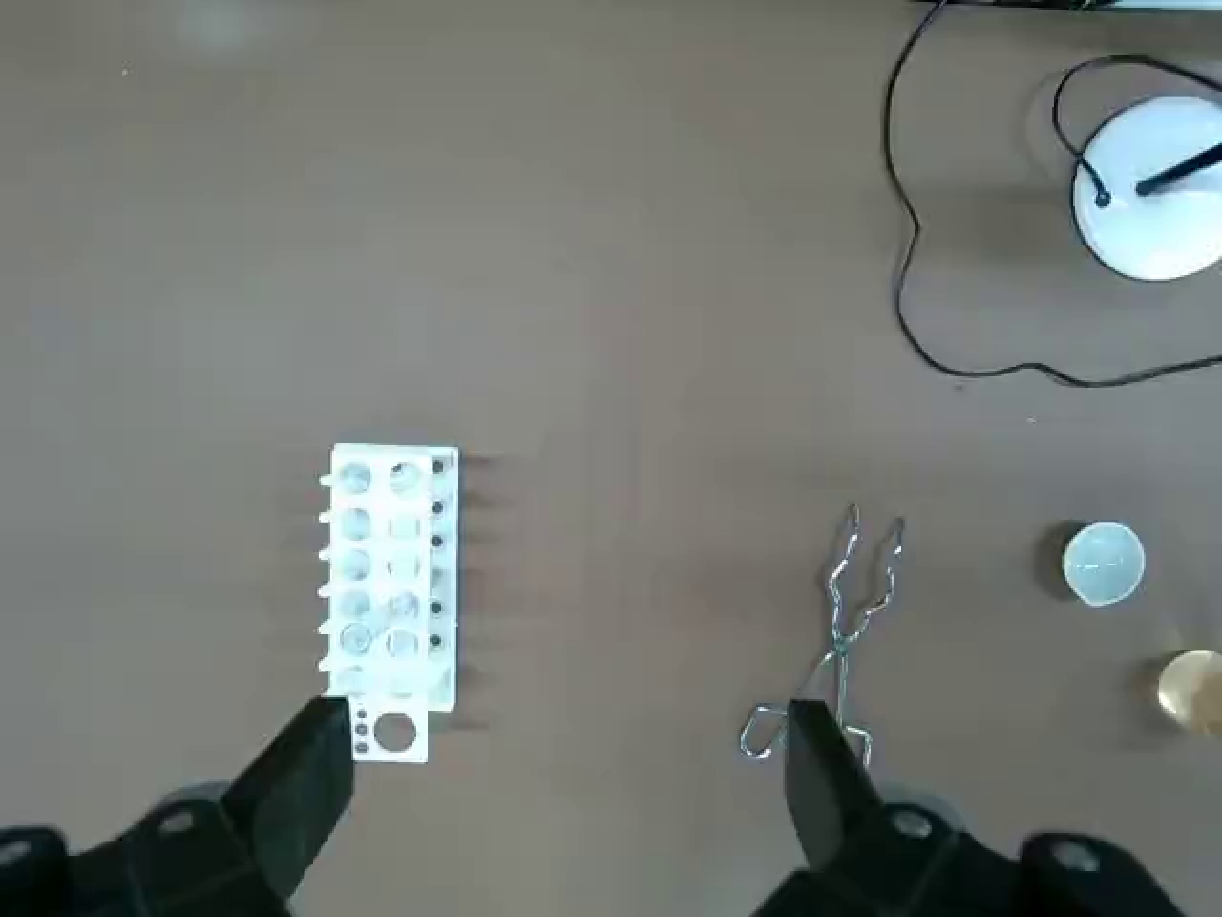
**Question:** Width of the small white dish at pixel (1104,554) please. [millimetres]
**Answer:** About 67 millimetres across.

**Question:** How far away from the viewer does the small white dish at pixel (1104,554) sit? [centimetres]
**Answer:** Depth: 59.1 centimetres.

